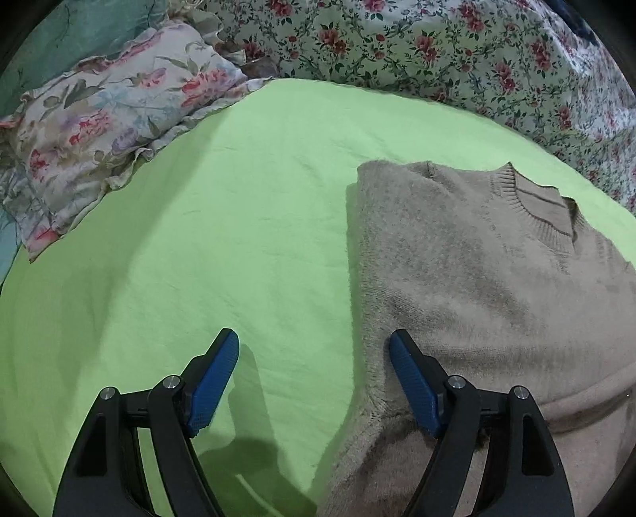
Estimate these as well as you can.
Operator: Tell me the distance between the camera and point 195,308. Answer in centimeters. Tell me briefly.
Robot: Maybe 13.5 cm.
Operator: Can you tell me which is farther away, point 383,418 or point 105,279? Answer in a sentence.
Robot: That's point 105,279.
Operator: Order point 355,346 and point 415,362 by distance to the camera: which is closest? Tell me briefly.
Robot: Looks like point 415,362.
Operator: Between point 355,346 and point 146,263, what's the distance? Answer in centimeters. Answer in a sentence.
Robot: It's about 15.7 cm.
